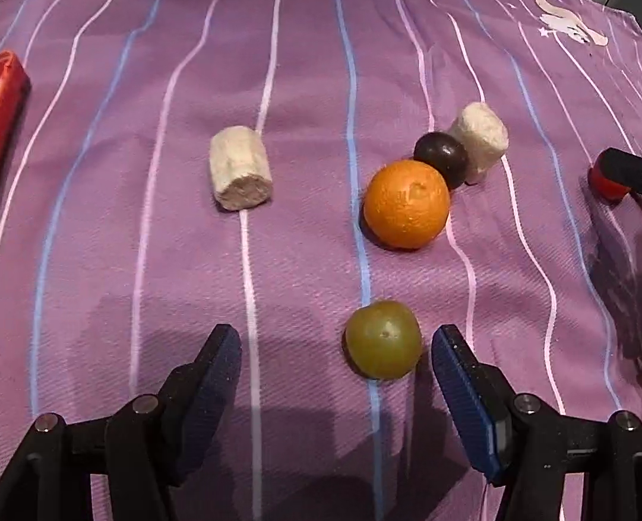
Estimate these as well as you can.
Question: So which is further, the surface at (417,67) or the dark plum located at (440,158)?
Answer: The surface at (417,67)

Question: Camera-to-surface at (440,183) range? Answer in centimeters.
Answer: 13.1 cm

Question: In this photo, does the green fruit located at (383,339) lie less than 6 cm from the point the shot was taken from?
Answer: No

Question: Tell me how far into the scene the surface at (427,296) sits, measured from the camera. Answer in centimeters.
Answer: 13.7 cm

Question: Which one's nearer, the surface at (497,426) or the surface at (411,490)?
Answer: The surface at (497,426)

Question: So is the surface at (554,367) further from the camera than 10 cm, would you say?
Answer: Yes

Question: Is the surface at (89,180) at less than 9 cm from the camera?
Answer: No

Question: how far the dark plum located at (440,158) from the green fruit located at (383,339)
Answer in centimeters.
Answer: 7.9 cm

